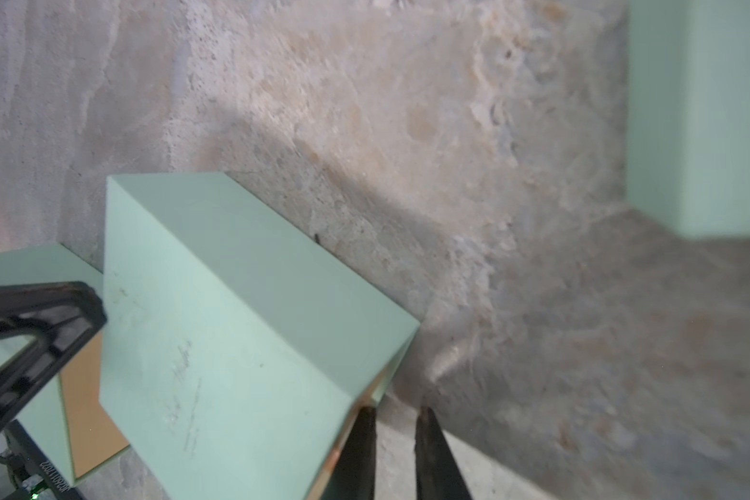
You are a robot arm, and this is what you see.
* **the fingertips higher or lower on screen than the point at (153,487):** higher
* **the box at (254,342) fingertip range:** 48 mm
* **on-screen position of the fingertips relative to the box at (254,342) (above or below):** below
